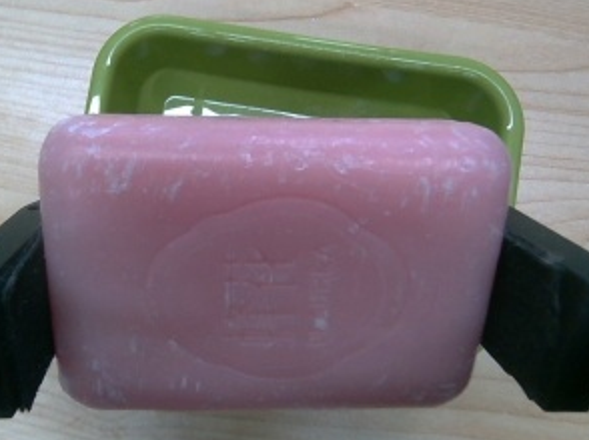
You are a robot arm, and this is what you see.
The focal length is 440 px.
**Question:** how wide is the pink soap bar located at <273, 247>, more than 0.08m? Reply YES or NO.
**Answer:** NO

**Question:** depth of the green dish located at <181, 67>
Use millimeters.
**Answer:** The camera is 140mm from the green dish located at <181, 67>.

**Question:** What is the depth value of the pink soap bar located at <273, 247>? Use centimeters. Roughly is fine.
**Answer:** I'd say 7cm.

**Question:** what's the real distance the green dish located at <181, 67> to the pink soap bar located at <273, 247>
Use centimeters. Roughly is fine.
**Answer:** Approximately 9cm.

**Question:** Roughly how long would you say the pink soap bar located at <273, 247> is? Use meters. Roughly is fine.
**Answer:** About 0.07m.

